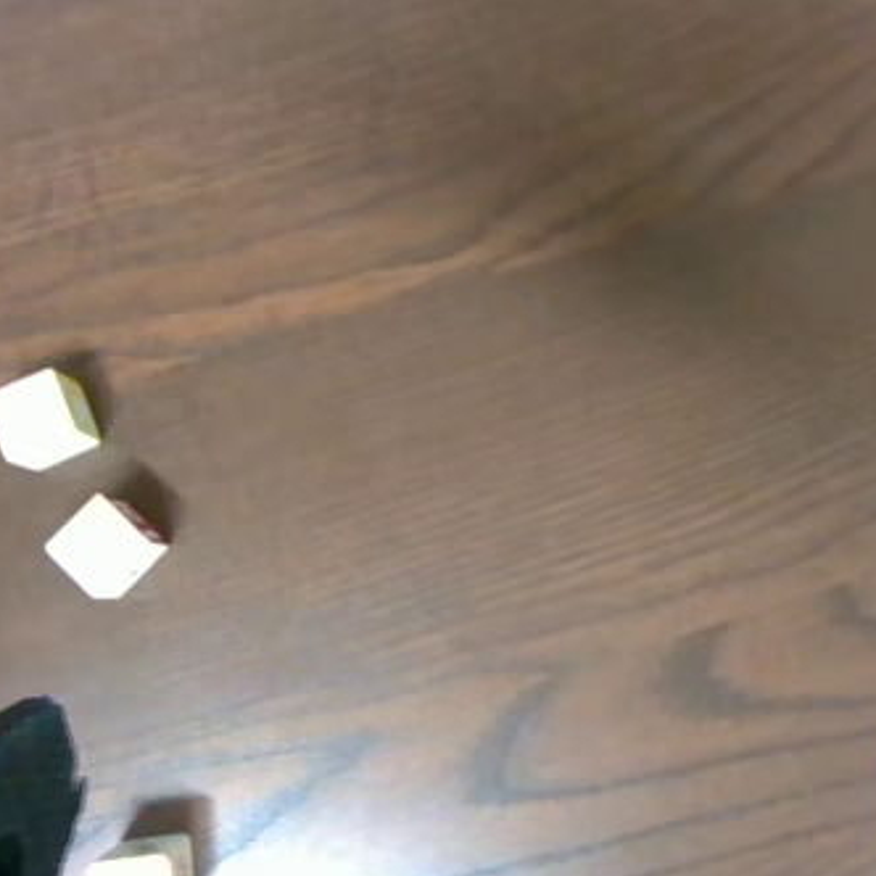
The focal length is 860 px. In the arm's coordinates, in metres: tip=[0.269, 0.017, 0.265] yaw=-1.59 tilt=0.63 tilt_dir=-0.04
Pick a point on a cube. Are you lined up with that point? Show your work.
Cube: pixel (43, 426)
Where the gripper would land if lowered vertically: (460, 662)
Error right in the picture ≈ -0.171 m
Error up in the picture ≈ 0.094 m
Picture right, in the arm's axes = (cos(yaw), sin(yaw)) = (cos(-1.59), sin(-1.59)) = (-0.019, -1.000)
Picture up, in the arm's axes = (-sin(yaw), cos(yaw)) = (1.000, -0.019)
Move = error right × picture right + error up × picture up = -0.171 × (-0.019, -1.000) + 0.094 × (1.000, -0.019) = (0.097, 0.169) m
Goal = tip + move = (0.269, 0.017) + (0.097, 0.169) = (0.366, 0.186) m
Length of the move = √(0.097² + 0.169²) = 0.195 m
Lined up (within 0.02 m)? 0.195 ≥ 0.02, so no
